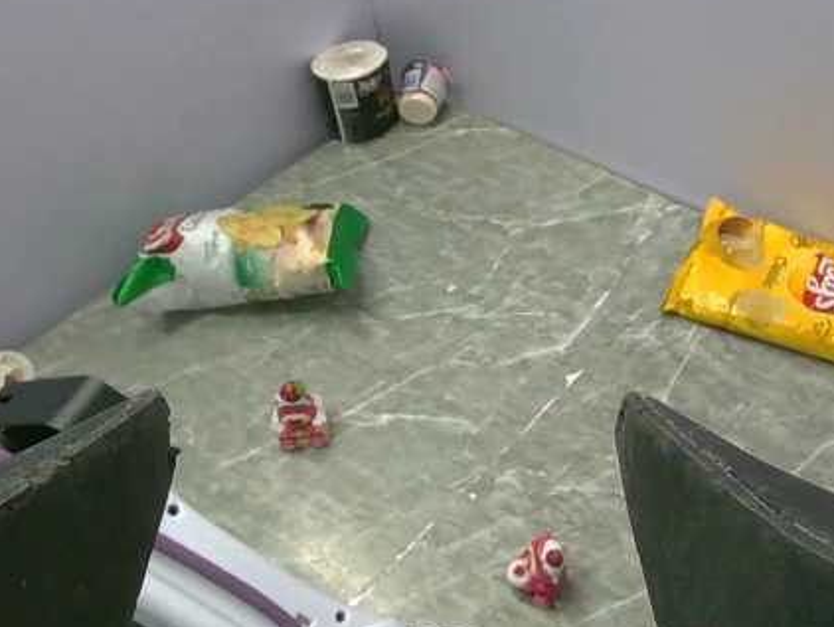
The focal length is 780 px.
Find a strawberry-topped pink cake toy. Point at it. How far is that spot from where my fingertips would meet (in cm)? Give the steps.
Where the fingertips would meet: pixel (391, 413), depth ≈ 14.9 cm
Strawberry-topped pink cake toy: pixel (301, 428), depth ≈ 72.8 cm
Ahead = object depth − fingertip depth = 72.8 − 14.9 = 57.9 cm
Right of the fingertips ≈ -10.6 cm
Down from the fingertips ≈ 8.6 cm
Distance = √(ahead² + right² + down²) = √(57.9² + (-10.6)² + 8.6²) = 59.5 cm
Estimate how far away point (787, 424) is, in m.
0.71
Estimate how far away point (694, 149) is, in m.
0.87
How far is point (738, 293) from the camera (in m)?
0.78
